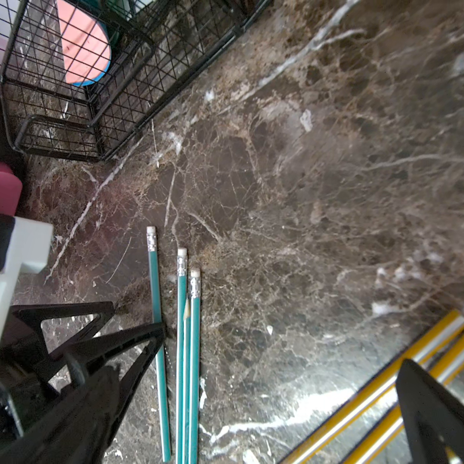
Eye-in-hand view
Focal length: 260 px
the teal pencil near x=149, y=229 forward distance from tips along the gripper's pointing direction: 14.0 cm.
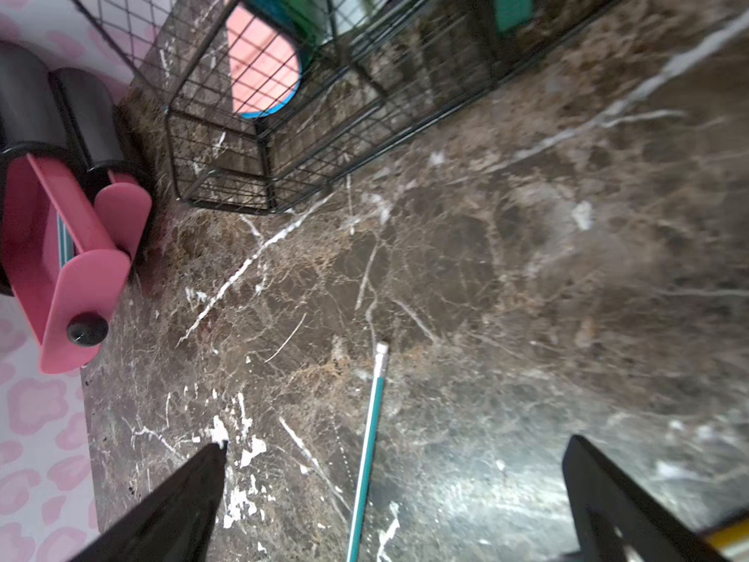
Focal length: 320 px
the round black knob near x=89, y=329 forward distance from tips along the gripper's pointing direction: 18.7 cm.
